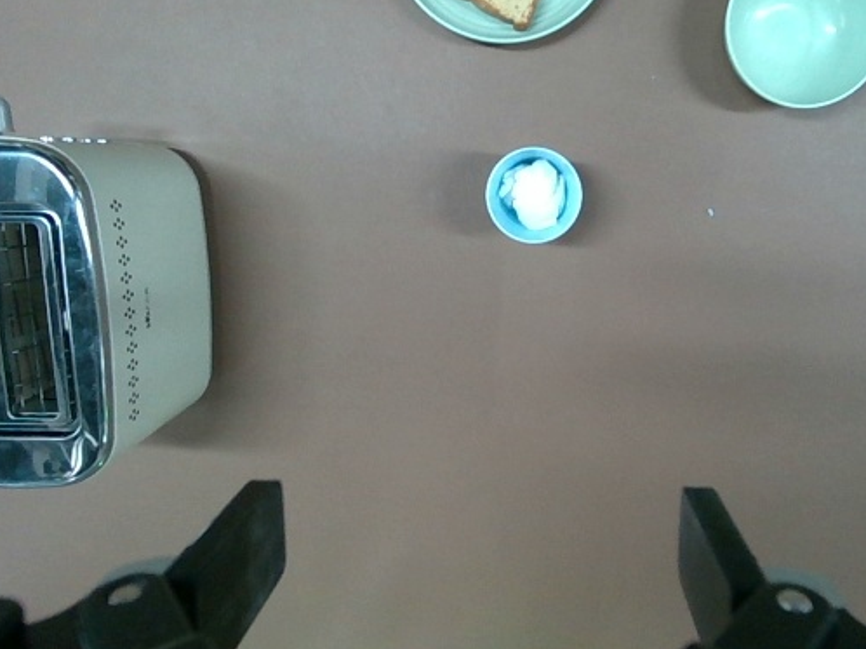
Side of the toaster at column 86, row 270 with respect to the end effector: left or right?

Left!

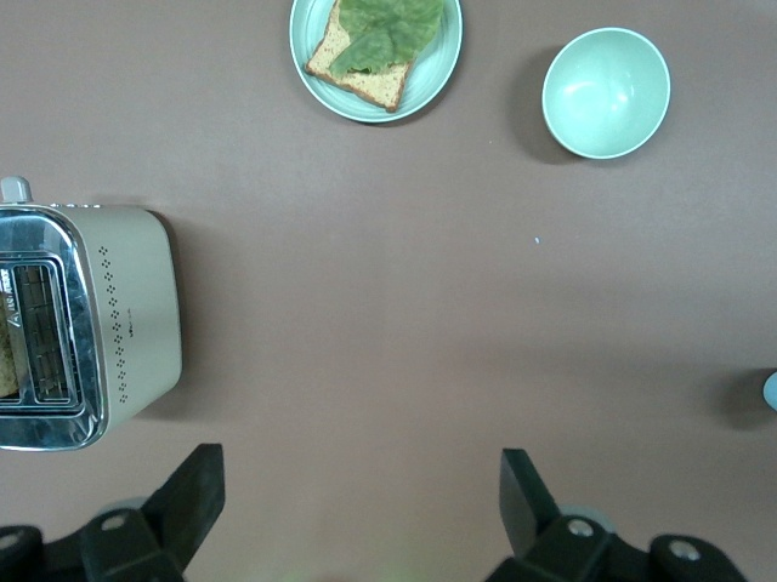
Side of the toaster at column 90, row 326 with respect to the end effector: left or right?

Left!

